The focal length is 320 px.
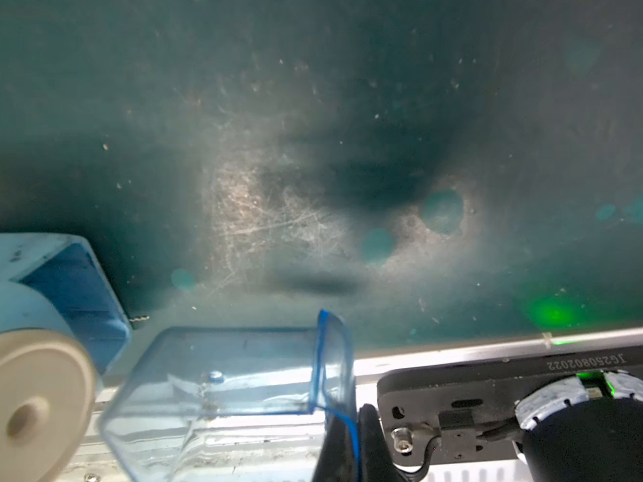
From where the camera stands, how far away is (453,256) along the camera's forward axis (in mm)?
126

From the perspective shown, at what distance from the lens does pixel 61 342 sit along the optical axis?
107 millimetres

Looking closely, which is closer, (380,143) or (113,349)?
(380,143)

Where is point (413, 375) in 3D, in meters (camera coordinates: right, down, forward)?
(0.046, 0.062, 0.157)

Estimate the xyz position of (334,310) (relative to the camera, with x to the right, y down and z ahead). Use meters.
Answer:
(0.006, 0.029, 0.146)

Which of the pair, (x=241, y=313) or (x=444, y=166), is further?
(x=241, y=313)

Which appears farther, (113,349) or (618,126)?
(113,349)

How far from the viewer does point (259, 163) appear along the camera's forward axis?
117mm

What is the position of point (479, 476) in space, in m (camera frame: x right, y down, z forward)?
(0.089, 0.123, 0.173)

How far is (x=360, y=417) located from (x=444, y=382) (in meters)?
0.08

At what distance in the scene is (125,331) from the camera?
0.507ft

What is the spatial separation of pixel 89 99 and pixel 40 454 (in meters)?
0.11

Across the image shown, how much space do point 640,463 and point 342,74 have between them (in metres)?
0.19

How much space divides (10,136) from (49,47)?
3.7 cm

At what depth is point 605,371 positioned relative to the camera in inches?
5.40

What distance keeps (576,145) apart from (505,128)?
0.082 feet

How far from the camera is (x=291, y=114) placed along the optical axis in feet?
0.35

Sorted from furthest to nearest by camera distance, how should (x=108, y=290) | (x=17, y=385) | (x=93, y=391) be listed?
(x=108, y=290)
(x=93, y=391)
(x=17, y=385)

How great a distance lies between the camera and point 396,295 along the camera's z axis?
139mm

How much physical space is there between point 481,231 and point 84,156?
14.9 centimetres

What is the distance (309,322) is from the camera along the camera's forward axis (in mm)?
151

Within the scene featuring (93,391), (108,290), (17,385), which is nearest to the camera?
(17,385)

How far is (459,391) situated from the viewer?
15.0cm
